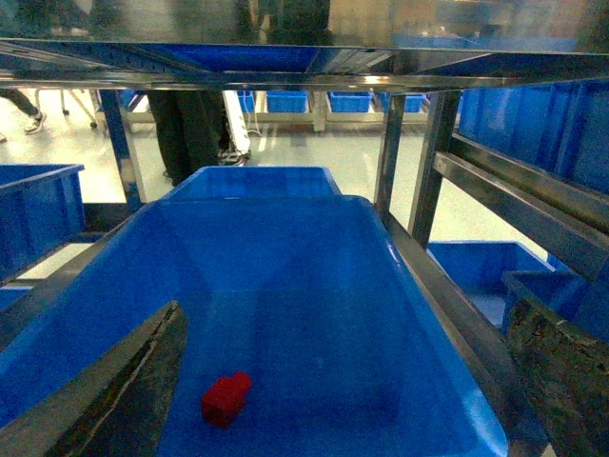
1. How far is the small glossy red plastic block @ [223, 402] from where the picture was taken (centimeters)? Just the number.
39.3
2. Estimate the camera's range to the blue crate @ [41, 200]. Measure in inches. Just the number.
33.1
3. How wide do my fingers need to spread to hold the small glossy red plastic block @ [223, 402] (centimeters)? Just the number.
4.2
